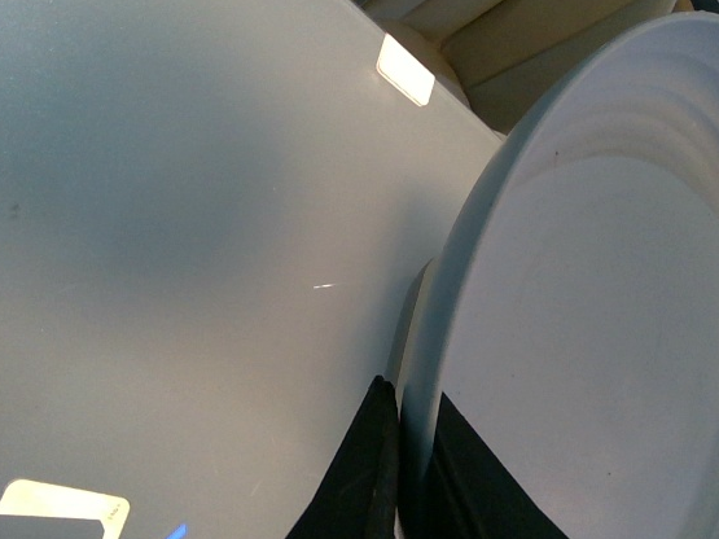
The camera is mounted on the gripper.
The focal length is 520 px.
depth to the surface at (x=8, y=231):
12.7 inches
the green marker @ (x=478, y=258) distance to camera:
not in view
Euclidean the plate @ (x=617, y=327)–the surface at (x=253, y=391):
12.3 inches
